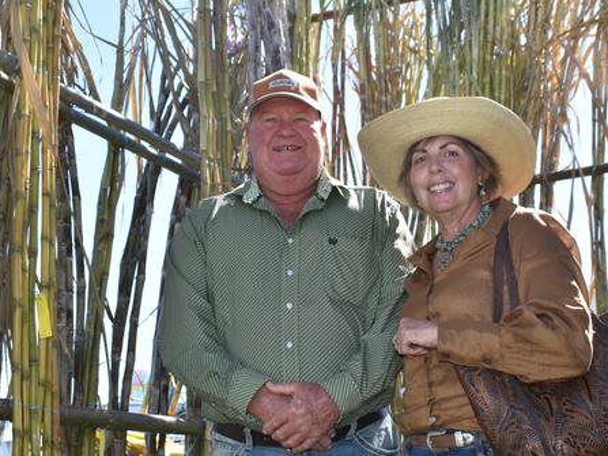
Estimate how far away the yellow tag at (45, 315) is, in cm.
229.9
